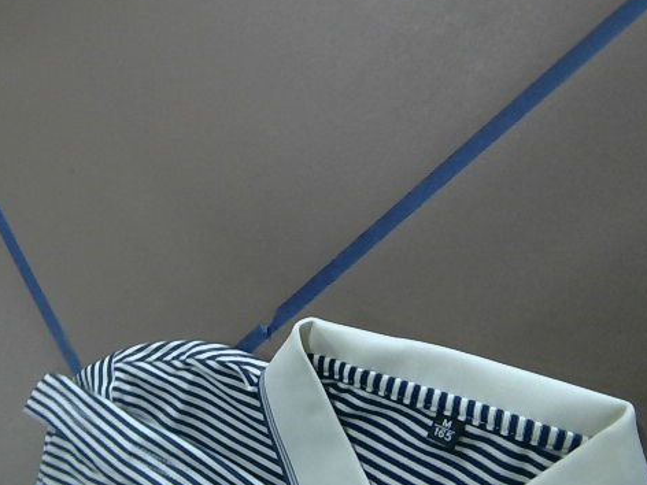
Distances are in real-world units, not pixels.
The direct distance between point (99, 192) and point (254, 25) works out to 15.2 cm.
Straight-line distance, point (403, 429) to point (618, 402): 9.0 cm.
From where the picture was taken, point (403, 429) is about 29.1 cm away.
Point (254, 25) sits 39.8 cm from the camera.
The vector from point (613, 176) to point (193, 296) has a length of 23.5 cm.
